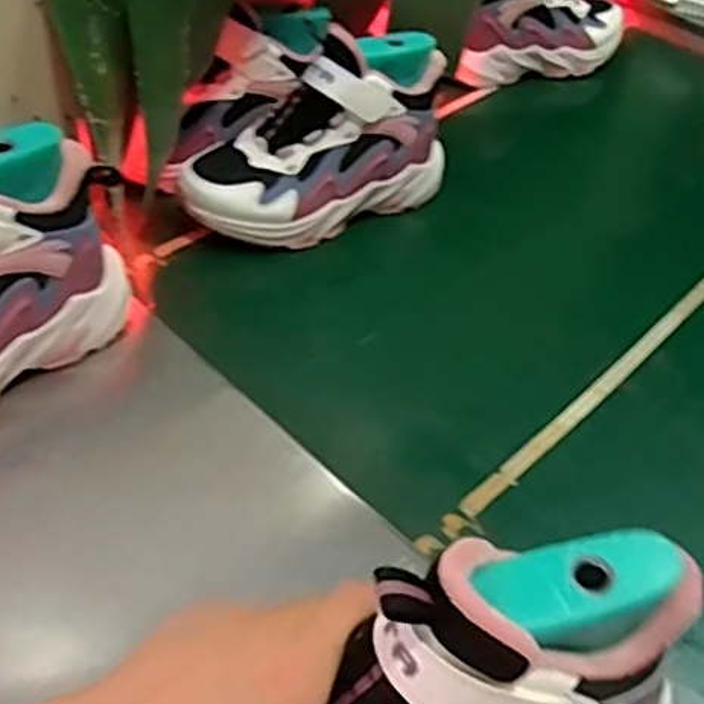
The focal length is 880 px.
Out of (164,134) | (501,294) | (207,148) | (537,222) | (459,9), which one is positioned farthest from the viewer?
(537,222)

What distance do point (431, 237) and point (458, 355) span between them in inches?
4.63

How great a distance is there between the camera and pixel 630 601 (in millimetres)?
298

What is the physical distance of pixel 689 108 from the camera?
3.595ft

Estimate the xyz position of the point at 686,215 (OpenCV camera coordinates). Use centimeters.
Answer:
(42.5, -17.4, 112.2)

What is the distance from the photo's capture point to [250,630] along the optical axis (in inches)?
12.08

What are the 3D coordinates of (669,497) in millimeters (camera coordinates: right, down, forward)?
(201, 92, 557)

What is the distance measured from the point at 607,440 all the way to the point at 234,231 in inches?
12.16

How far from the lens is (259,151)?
67.2cm

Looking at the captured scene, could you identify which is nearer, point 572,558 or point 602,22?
point 572,558

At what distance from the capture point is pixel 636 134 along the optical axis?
1.143 m

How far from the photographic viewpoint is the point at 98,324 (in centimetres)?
54.0

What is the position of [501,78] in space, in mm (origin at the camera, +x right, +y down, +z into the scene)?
(154, -283, 910)

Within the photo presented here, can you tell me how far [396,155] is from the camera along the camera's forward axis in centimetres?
70.5

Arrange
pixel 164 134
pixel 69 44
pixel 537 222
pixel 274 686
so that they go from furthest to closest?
1. pixel 537 222
2. pixel 164 134
3. pixel 69 44
4. pixel 274 686

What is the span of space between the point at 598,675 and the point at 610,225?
941mm

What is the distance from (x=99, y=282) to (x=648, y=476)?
368 mm

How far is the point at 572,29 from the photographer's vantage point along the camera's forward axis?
927mm

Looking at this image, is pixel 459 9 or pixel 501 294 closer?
pixel 459 9

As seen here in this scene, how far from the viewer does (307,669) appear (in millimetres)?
304

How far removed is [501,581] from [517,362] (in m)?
0.583

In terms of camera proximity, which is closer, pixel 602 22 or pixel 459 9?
pixel 459 9

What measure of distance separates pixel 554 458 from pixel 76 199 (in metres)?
0.335
